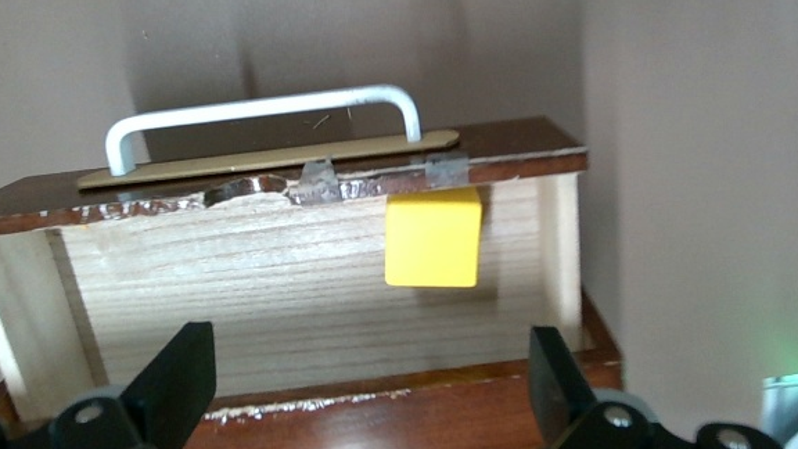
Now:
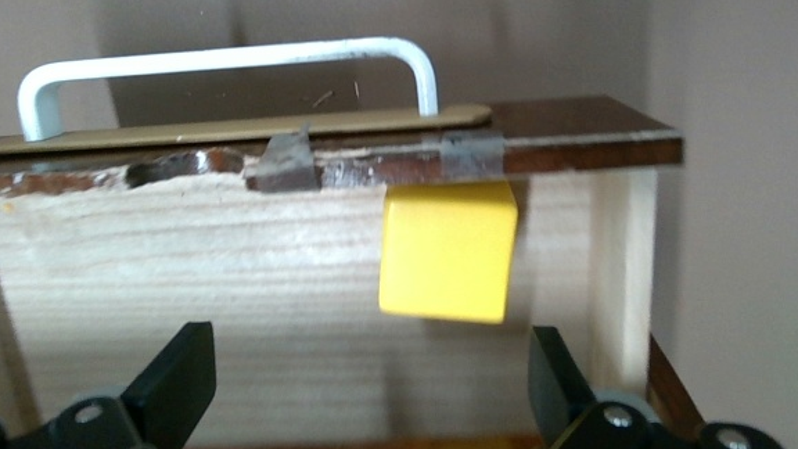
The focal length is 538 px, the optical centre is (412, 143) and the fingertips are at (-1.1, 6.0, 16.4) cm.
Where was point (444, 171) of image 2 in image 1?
[428, 183]
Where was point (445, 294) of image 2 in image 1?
[433, 270]
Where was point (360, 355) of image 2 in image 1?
[369, 325]
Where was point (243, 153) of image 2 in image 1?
[284, 177]
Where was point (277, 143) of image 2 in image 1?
[310, 169]
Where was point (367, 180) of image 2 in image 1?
[376, 193]
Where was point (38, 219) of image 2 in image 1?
[109, 234]
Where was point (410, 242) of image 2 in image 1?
[406, 235]
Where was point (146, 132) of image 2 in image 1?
[204, 163]
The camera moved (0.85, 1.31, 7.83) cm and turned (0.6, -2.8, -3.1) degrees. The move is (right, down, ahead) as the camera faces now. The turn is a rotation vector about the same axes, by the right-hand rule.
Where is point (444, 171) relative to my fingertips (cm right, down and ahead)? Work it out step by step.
In image 1: (428, 183)
Lens distortion: small
Corrected for the turn = (428, 183) rotated by (-0.6, 2.8, 3.1) degrees = (452, 190)
Shift in y = 190 - 171 = 19 px
Pixels from centre = 190 - 143 = 47 px
Depth = (focal length * move down - pixels from centre * move ahead) / shift = (538 * 1.31 - 47 * 7.83) / 19 = (704.78 - 368.01) / 19 = 336.77 / 19 = 17.7 cm
Right of the camera = (x - centre x) * depth / focal length = (444 - 412) * 17.7 / 538 = 1.1 cm
Down from the camera = (y - centre y) * depth / focal length = (171 - 143) * 17.7 / 538 = 0.9 cm
Offset = (right, down, depth) - fingertips = (1.1, 0.9, 17.7) - (-1.1, 6.0, 16.4) = (2.2, -5.1, 1.3) cm
If I closed now, would that point be between the fingertips? no
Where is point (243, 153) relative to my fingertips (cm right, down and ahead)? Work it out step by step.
In image 1: (284, 177)
Lens distortion: small
Corrected for the turn = (284, 177) rotated by (-0.6, 2.8, 3.1) degrees = (310, 176)
Shift in x = 310 - 243 = 67 px
Pixels from centre = 310 - 412 = -102 px
Depth = (focal length * move right - pixels from centre * move ahead) / shift = (538 * 0.85 - (-102) * 7.83) / 67 = (457.3 - (-798.66)) / 67 = 1255.96 / 67 = 18.7 cm
Right of the camera = (x - centre x) * depth / focal length = (243 - 412) * 18.7 / 538 = -5.9 cm
Down from the camera = (y - centre y) * depth / focal length = (153 - 143) * 18.7 / 538 = 0.3 cm
Offset = (right, down, depth) - fingertips = (-5.9, 0.3, 18.7) - (-1.1, 6.0, 16.4) = (-4.8, -5.7, 2.3) cm
If I closed now, would that point be between the fingertips? no
